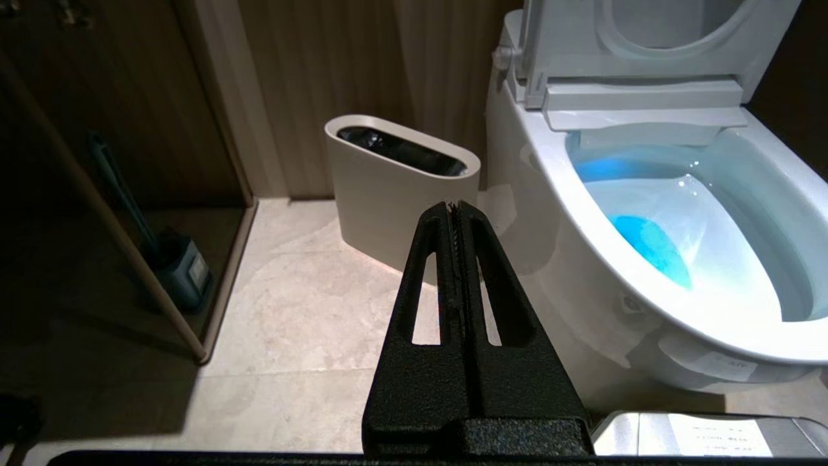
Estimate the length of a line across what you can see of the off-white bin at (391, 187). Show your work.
True size ≈ 31.0 cm
Edge pixels: (368, 254), (412, 130)
Size in pixels = √((412 − 368)² + (254 − 130)²) = 132 px
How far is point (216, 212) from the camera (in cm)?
114.0
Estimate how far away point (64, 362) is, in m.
0.85
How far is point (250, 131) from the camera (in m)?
1.01
